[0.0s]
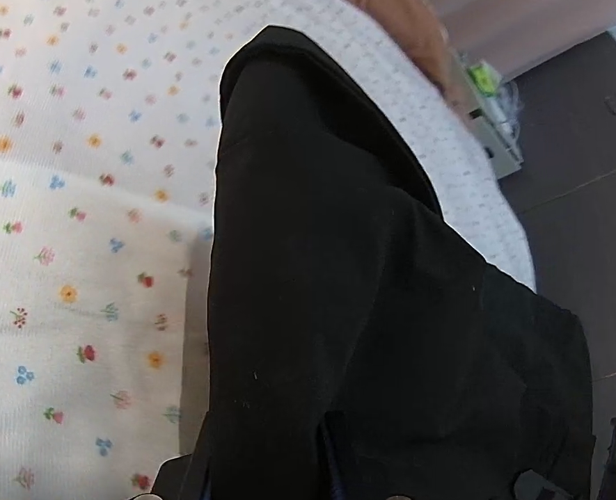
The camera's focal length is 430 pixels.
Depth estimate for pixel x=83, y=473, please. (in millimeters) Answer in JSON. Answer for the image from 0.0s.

{"value_mm": 116}

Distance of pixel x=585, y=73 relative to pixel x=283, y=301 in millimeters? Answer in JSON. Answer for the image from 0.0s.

{"value_mm": 2107}

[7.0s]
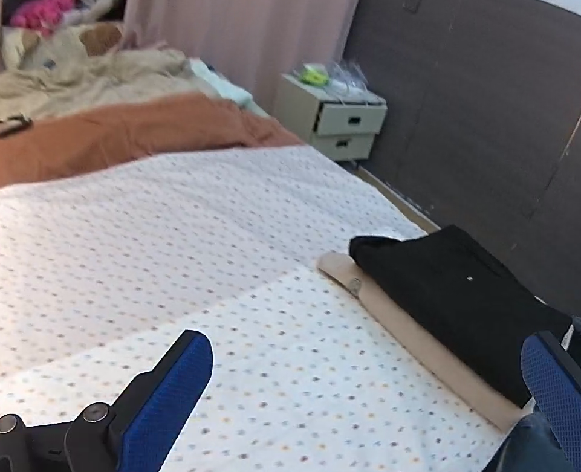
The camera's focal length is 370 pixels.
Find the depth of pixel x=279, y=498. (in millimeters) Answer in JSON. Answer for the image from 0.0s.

{"value_mm": 83}

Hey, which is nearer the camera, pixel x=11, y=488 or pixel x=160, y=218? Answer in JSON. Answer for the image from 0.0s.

{"value": "pixel x=11, y=488"}

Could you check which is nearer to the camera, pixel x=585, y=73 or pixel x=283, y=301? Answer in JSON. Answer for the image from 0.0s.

{"value": "pixel x=283, y=301"}

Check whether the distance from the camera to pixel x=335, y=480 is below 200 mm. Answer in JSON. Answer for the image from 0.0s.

{"value": true}

